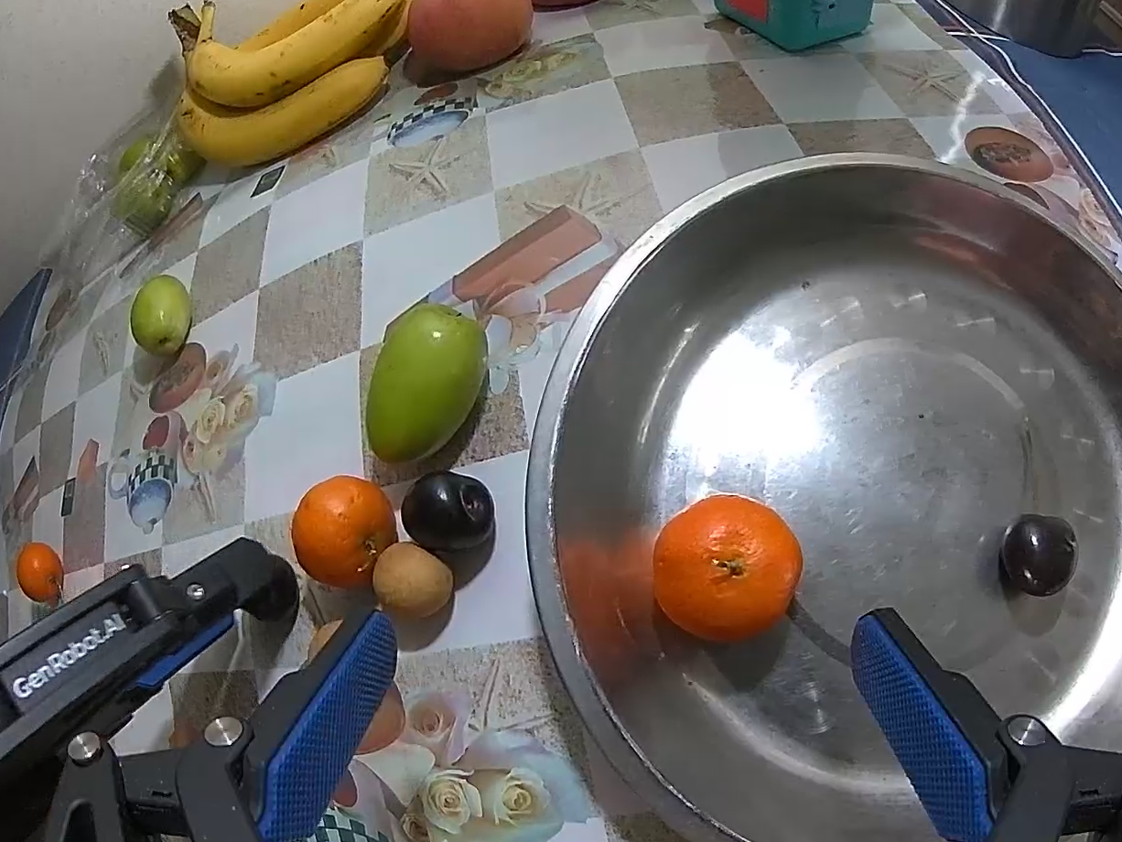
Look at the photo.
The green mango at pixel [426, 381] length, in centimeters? Approximately 5.4 centimeters.
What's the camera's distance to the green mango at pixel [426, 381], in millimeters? The depth is 168 millimeters.
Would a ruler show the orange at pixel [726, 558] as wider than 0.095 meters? no
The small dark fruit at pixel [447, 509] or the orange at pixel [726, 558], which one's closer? Looks like the orange.
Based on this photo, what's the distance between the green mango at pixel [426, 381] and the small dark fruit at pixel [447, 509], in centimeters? ~4.1 centimeters
